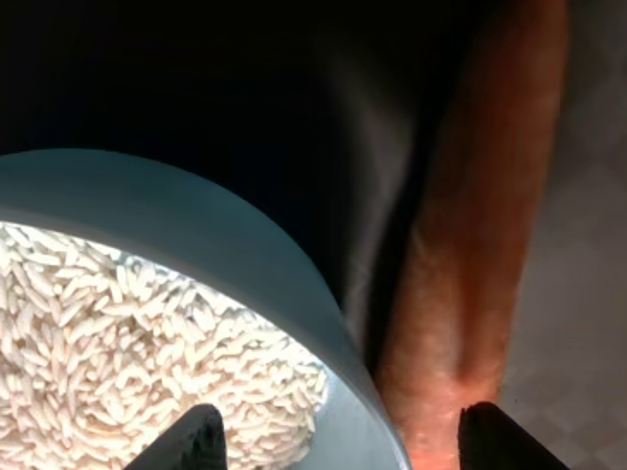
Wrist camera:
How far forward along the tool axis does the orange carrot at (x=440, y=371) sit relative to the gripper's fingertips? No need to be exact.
16 mm
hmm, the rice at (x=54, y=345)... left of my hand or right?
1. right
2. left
2
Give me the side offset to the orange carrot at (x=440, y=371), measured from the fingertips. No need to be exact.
right by 20 mm
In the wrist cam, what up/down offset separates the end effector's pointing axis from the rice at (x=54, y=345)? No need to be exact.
up by 3 mm
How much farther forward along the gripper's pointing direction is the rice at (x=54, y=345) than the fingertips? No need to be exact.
20 mm
